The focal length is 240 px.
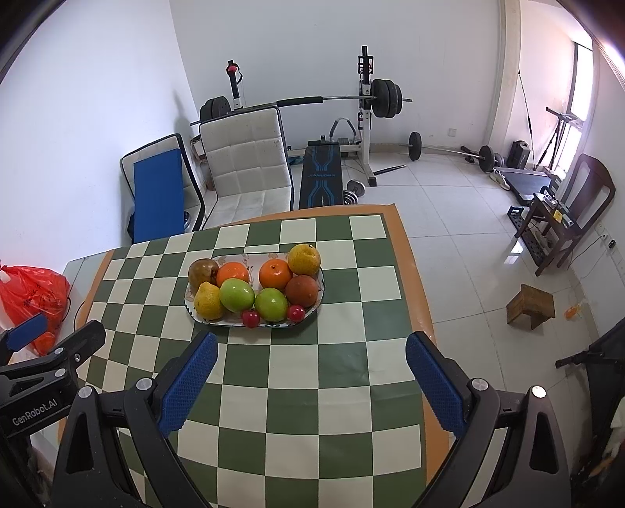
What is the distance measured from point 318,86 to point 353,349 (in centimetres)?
208.3

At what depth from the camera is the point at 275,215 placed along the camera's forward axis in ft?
1.93

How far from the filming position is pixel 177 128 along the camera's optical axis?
1.47 meters

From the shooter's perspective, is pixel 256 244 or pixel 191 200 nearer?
pixel 256 244

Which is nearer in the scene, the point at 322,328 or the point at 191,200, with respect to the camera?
the point at 322,328

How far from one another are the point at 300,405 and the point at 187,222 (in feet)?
3.50

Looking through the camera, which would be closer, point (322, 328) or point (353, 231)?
point (322, 328)

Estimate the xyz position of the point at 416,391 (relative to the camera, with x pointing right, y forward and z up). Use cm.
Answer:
(16.8, 31.7, -19.9)

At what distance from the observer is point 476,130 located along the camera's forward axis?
185.0 centimetres

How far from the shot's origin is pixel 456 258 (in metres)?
1.33

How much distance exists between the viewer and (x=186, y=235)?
1.913 ft

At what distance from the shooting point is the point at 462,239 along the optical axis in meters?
1.41

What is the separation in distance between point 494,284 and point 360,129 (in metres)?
1.57

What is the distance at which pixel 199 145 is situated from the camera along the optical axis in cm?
172.8

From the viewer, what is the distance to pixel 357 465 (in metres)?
0.26

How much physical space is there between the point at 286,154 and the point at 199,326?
0.92 m

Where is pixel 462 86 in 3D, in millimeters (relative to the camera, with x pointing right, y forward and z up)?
(1467, 1489, 1729)

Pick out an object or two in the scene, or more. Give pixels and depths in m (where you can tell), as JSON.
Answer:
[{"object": "small wooden stool", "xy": [529, 306]}, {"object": "red plastic bag", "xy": [33, 297]}, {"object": "oval patterned plate", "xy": [194, 311], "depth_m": 0.415}]
